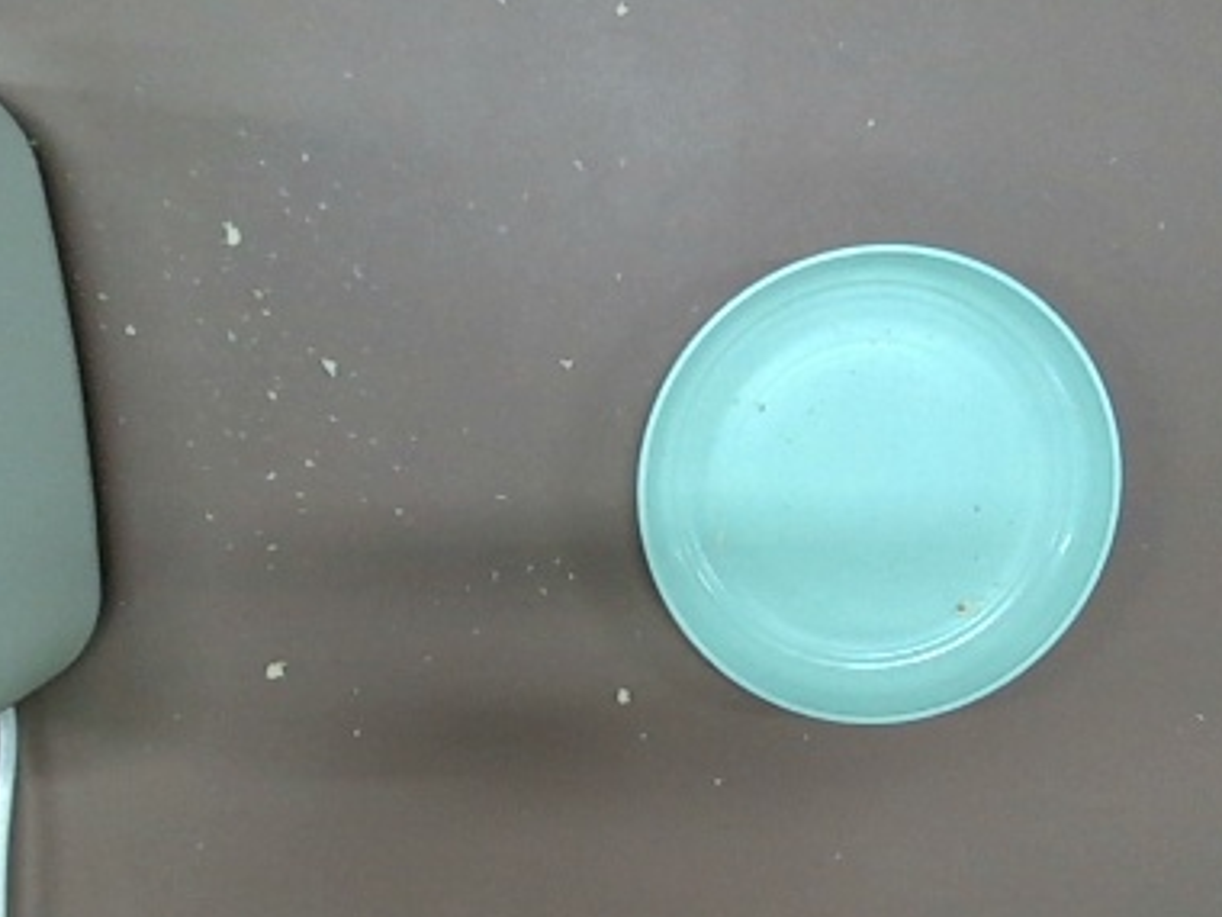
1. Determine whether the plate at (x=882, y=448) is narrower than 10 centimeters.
no
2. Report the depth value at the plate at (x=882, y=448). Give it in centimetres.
52.4 centimeters or so.
